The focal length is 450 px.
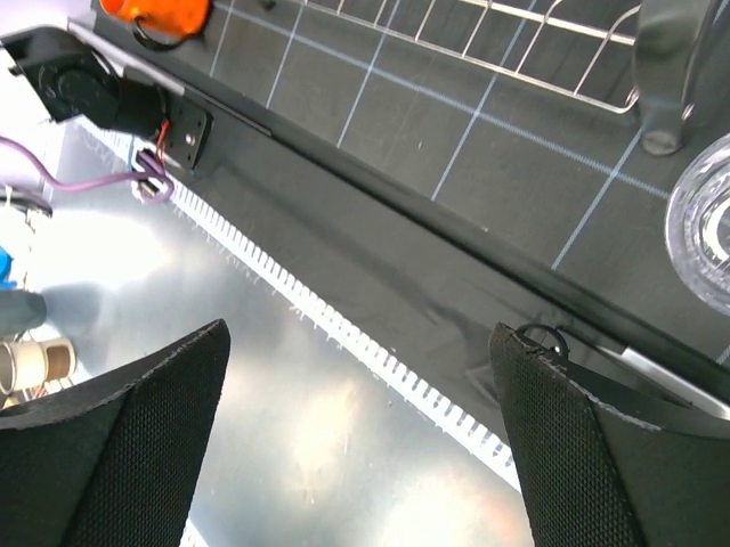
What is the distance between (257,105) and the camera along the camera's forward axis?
0.462 metres

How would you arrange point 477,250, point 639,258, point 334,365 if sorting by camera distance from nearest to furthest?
point 639,258 < point 477,250 < point 334,365

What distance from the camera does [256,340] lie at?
0.468 m

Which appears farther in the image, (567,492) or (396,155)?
(396,155)

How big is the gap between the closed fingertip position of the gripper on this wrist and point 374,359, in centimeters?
24.2

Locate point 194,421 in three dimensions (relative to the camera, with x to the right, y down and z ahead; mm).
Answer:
(-44, 38, 115)

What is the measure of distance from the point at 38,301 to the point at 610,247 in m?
0.876

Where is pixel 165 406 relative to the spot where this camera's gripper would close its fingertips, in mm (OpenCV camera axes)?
(-42, 12, -51)

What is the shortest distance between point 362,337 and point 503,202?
0.164m

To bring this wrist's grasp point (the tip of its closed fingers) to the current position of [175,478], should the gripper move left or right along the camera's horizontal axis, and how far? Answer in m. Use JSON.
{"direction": "left", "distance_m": 0.042}

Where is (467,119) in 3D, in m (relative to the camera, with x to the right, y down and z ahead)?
(0.075, -0.115, 0.331)

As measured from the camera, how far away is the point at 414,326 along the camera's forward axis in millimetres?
360

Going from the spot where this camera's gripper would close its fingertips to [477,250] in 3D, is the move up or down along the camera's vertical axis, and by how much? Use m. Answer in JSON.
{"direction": "up", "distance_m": 0.035}

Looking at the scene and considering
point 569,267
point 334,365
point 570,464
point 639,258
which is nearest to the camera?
point 570,464

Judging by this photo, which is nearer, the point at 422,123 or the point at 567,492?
the point at 567,492

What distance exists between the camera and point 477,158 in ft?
1.078

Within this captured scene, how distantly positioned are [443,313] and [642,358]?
135 mm

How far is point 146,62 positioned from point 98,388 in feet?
2.037

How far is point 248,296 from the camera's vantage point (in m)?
0.472

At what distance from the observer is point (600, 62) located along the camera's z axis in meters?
0.278

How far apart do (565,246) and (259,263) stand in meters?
0.293

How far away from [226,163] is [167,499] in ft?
1.424

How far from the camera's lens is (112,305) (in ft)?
2.103

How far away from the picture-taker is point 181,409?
4.22 inches

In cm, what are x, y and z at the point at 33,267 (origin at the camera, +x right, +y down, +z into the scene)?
(-60.3, -1.1, 80.0)

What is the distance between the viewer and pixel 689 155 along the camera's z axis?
256mm
